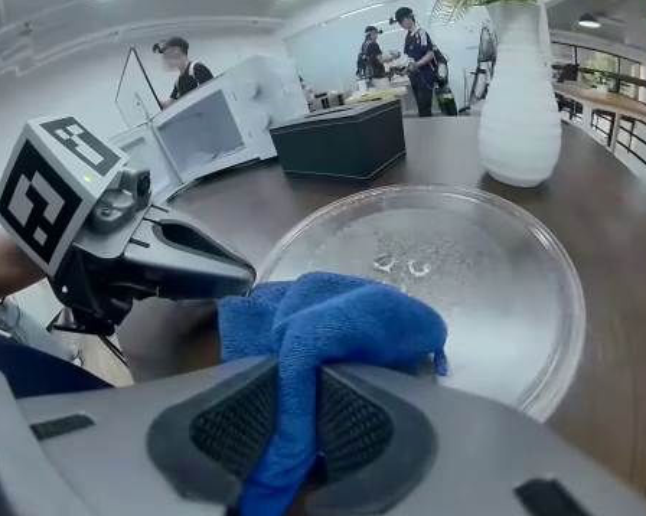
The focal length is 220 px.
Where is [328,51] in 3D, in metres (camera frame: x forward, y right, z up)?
(3.241, 0.209, 4.006)

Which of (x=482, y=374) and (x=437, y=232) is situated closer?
(x=482, y=374)

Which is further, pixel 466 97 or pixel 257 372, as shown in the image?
pixel 466 97

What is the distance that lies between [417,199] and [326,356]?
0.197m

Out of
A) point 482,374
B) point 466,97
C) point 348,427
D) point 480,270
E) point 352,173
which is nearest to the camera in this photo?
point 348,427

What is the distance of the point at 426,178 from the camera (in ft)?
0.908

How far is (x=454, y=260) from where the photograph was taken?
16.0 cm

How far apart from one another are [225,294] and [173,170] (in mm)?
675

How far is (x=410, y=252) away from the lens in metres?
0.178

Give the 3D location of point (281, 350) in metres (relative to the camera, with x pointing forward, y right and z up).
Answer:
(0.099, -0.019, -0.045)

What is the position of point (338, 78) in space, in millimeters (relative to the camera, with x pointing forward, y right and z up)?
(3551, 384, 3532)

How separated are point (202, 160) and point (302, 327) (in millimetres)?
820

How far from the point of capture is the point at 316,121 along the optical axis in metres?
0.280

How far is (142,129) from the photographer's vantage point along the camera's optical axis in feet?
1.511

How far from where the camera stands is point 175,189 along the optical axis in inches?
23.74

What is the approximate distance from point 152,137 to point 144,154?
64mm

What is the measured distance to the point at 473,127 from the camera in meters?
0.400

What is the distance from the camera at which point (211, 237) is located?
0.178m

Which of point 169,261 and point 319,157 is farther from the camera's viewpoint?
point 319,157

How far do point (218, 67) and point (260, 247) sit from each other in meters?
4.497

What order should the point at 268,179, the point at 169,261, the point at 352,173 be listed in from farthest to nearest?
1. the point at 268,179
2. the point at 352,173
3. the point at 169,261

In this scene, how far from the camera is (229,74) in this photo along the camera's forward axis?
382mm

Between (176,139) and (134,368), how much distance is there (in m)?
0.737
